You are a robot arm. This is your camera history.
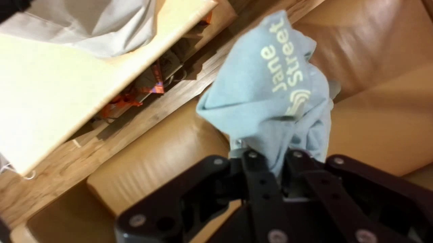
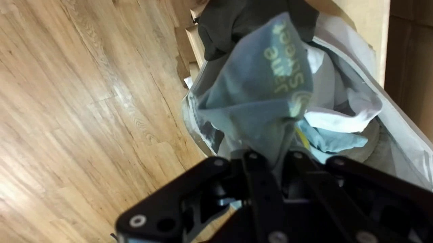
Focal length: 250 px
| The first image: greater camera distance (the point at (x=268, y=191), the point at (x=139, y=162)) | the point at (x=139, y=162) |
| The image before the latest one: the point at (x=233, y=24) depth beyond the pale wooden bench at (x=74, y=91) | 24.1 centimetres |
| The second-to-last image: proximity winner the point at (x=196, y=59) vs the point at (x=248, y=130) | the point at (x=248, y=130) |
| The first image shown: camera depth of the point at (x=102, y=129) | 131.4 centimetres |
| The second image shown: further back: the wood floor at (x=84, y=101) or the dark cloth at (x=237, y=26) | the wood floor |
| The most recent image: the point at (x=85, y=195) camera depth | 152.4 centimetres |
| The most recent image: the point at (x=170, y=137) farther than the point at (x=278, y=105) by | 120.3 centimetres |
